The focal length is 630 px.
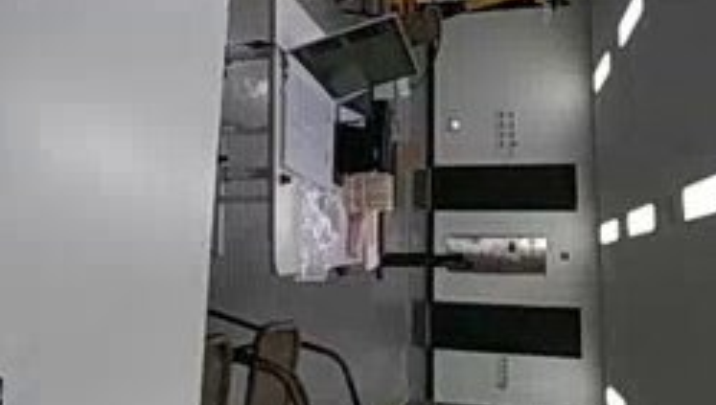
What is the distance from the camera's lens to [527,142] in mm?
9540

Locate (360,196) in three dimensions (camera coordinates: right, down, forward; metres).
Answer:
(0.003, -0.017, 1.737)

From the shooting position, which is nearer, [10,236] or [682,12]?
[10,236]

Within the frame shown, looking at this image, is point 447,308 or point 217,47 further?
point 447,308

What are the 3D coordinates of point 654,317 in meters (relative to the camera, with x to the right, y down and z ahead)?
(3.026, 1.178, 6.850)

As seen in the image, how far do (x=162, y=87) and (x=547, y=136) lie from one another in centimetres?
943.7

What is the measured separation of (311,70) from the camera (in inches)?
54.28

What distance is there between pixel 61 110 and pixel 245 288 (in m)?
2.801

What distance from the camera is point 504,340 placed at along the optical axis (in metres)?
9.712

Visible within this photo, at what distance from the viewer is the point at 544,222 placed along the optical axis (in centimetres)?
959.4

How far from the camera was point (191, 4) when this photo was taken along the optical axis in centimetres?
62.8

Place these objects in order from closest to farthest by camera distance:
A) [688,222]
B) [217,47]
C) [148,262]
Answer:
[148,262] → [217,47] → [688,222]

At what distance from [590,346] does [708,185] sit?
4.946 metres

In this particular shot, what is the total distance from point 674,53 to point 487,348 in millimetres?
5290

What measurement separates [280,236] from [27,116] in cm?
84.5

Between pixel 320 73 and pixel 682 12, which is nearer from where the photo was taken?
pixel 320 73

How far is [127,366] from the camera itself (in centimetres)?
52.0

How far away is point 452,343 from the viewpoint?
9.829m

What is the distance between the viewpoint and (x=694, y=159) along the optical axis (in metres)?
5.551

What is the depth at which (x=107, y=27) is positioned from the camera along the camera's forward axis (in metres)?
0.488

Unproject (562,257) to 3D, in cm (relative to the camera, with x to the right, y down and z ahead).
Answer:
(295.9, 79.0, 958.5)

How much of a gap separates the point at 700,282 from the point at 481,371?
15.765 feet

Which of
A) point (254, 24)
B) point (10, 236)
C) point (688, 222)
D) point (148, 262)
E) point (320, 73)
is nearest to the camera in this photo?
point (10, 236)
